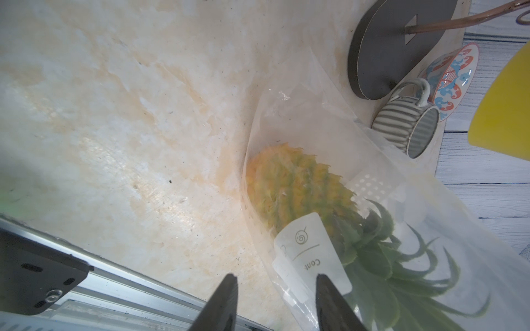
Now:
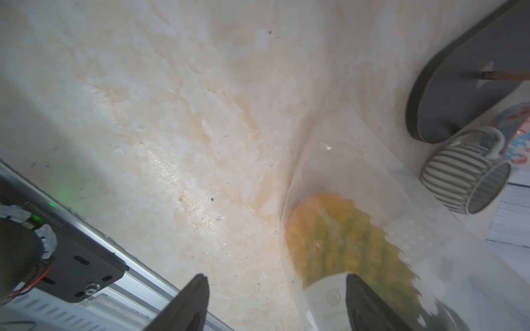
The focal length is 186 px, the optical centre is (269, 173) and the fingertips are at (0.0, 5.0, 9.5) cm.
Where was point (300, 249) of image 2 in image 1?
[266, 202]
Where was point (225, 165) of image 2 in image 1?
[176, 144]
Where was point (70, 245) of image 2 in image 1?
[14, 253]
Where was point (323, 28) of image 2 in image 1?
out of view
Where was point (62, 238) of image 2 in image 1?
[2, 248]
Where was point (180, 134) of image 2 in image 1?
[119, 115]
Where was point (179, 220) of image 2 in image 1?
[138, 208]
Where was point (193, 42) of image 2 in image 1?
[110, 9]
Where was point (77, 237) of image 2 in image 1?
[19, 243]
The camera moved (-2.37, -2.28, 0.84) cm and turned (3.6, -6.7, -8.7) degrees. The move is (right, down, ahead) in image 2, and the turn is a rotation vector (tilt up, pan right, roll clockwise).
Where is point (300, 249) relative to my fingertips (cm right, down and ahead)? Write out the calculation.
In image 1: (266, 202)
Lens distortion: small, but non-square pixels can throw off triangulation
Depth by eye ≈ 19.3 cm
Right of the camera ≈ 3.1 cm
Down from the camera ≈ 7.4 cm
From the fingertips = (right, down, depth) - fingertips = (3.1, 7.4, 19.3) - (0.0, 5.0, 9.5) = (3.1, 2.4, 9.8) cm
Would closing now pinch that exact spot? no
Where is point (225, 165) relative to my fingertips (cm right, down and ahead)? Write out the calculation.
In image 1: (176, 144)
Lens distortion: small
Without the rotation = (176, 144) rotated by (-3.6, 6.7, 8.7) degrees = (207, 146)
Disparity in y = 146 - 165 = -19 px
Pixels from centre = 146 - 173 = -27 px
Depth = (focal length × move down - pixels from centre × move ahead) / disparity = (186 × (-2.28) - (-27) × 0.84) / (-19) = (-424.08 - (-22.68)) / (-19) = -401.4 / (-19) = 21.1 cm
Right of the camera ≈ -5.1 cm
Down from the camera ≈ -0.8 cm
From the fingertips = (right, down, depth) - fingertips = (-5.1, -0.8, 21.1) - (0.0, 5.0, 9.5) = (-5.1, -5.8, 11.6) cm
Would closing now pinch that exact spot? no
